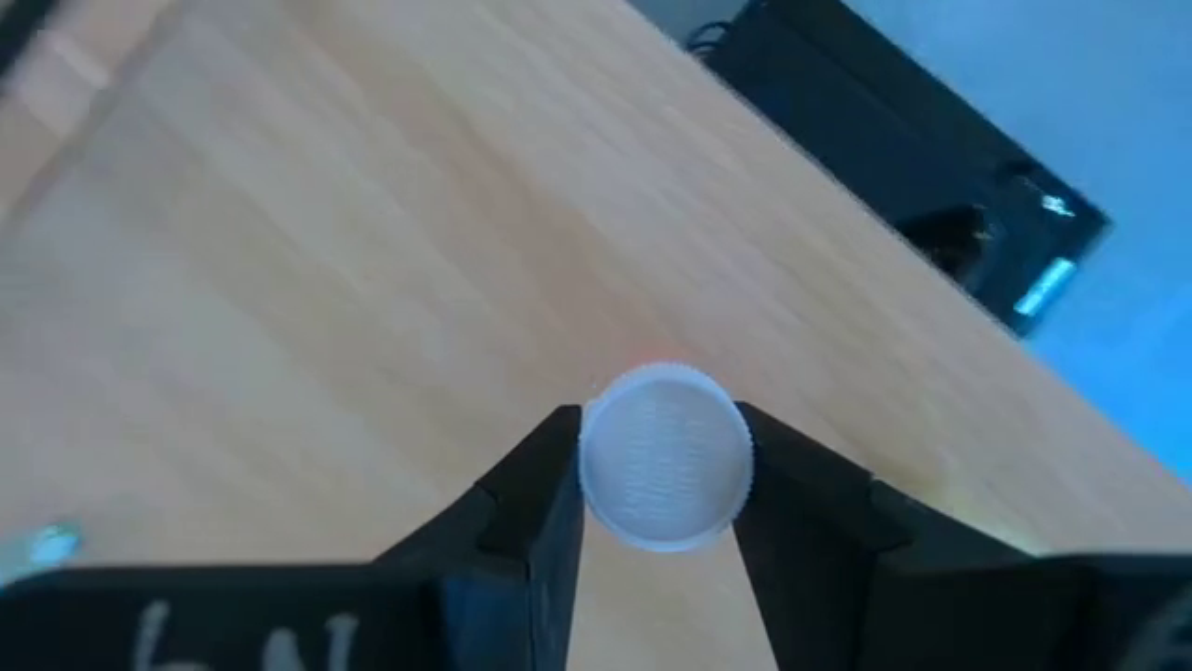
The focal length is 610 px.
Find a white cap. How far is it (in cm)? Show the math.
Location: (663, 435)
Endpoints: (665, 364), (665, 550)
Size in the image = 550 − 364 = 186 px
Actual size ≈ 2.8 cm
Depth = focal length × actual size / size in the image = 610 × 2.8 / 186 = 9.2 cm
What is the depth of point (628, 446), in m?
0.089
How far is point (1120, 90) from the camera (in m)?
1.034
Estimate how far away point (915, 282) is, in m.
0.160
